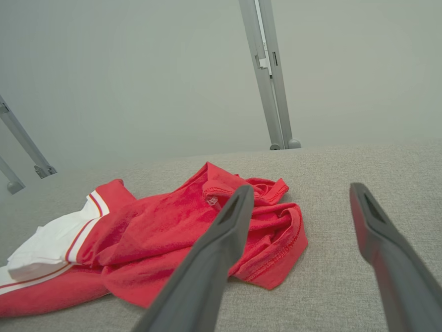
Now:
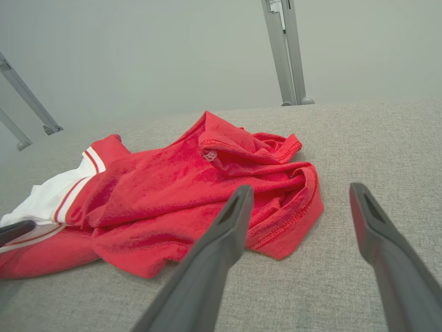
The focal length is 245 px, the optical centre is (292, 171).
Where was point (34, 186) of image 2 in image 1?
[39, 228]
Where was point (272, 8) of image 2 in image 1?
[261, 64]
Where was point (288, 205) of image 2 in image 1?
[277, 241]
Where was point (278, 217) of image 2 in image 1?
[269, 252]
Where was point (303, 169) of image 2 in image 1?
[289, 210]
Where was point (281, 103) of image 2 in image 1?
[270, 145]
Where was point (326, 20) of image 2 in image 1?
[309, 75]
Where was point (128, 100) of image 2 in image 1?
[123, 143]
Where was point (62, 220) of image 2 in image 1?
[73, 259]
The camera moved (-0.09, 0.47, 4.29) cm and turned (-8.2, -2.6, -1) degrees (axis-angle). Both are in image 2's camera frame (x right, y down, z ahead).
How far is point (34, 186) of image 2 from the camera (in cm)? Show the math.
Match in image 1: (39, 228)
Lens distortion: too large to triangulate
Estimated depth ≈ 30.7 cm
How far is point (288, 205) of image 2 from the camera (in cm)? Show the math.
Match in image 1: (277, 241)
Lens distortion: small
Corrected for the turn = (277, 241) rotated by (8.2, 2.6, 1) degrees = (288, 204)
Shift in y = 204 − 205 = -1 px, too small to triangulate
Estimated depth ≈ 18.3 cm
